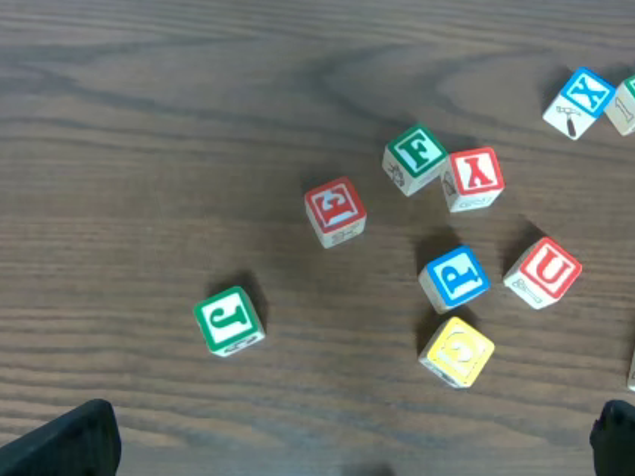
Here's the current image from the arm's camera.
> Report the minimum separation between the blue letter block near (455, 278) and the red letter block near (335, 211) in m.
0.046
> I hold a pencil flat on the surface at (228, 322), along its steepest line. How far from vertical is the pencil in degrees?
89
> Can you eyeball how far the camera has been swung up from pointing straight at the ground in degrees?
18
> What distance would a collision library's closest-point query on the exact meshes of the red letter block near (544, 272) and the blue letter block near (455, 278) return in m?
0.020
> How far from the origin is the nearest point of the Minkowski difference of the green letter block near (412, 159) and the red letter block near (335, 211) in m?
0.032
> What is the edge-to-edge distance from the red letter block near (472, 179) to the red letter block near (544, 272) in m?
0.039
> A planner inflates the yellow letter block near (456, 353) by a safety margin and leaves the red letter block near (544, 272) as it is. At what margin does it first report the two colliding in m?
0.043
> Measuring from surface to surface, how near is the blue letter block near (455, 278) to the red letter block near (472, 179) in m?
0.032
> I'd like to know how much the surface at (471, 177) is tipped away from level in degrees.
0
